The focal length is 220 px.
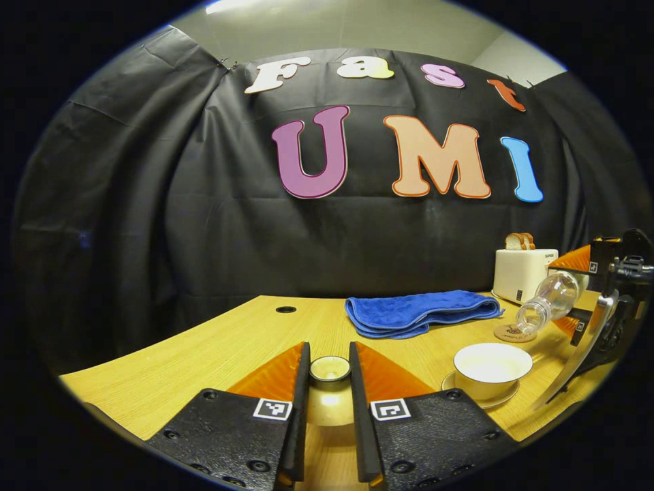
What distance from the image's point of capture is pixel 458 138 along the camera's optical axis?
0.531 metres

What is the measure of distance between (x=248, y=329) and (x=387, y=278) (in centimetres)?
42.8

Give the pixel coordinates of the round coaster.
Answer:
(511,333)

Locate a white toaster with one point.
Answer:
(525, 273)

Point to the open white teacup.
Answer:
(492, 363)

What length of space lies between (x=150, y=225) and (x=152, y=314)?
278mm

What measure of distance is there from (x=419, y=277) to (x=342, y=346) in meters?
0.391

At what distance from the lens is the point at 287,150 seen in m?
0.639

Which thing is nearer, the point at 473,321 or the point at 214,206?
the point at 473,321

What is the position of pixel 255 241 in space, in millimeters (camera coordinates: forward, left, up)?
(679, 230, 14)

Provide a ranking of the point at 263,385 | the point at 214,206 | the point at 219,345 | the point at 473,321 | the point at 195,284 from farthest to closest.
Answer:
1. the point at 214,206
2. the point at 195,284
3. the point at 473,321
4. the point at 219,345
5. the point at 263,385

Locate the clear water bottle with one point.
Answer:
[546, 301]

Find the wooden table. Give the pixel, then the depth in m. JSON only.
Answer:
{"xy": [201, 354], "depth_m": 0.248}

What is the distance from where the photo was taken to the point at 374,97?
0.586 meters

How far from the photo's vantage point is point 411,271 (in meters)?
0.615

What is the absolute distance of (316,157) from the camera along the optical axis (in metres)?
0.612

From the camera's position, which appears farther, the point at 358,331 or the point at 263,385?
the point at 358,331

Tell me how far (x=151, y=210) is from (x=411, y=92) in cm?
94.9

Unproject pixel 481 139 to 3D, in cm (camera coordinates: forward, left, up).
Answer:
(51.8, -52.0, 41.3)

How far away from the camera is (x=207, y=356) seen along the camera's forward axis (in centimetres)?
24.7

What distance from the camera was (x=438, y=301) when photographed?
428 millimetres

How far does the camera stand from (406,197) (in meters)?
0.589

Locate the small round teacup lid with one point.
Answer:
[330, 390]
